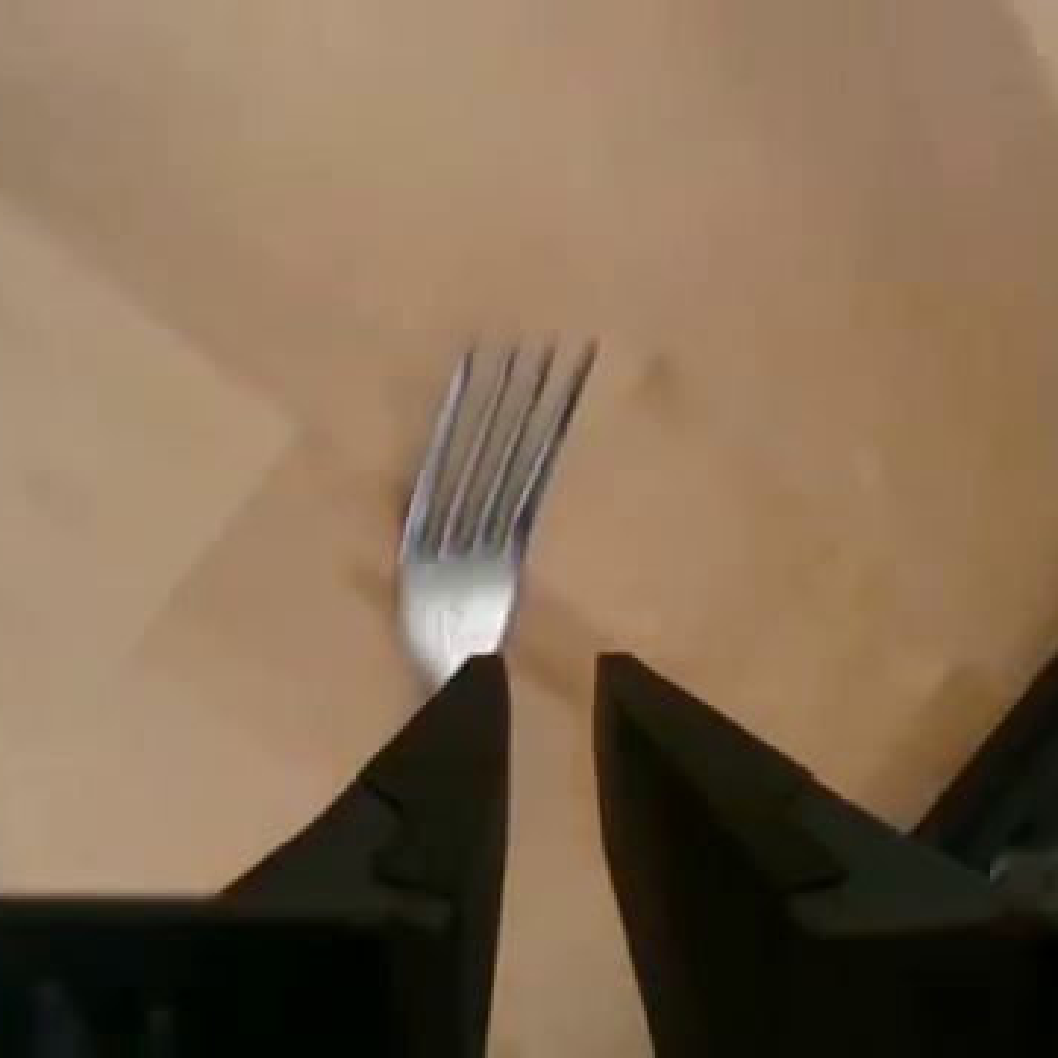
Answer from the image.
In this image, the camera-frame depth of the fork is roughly 182 millimetres.
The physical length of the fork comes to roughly 66 millimetres.
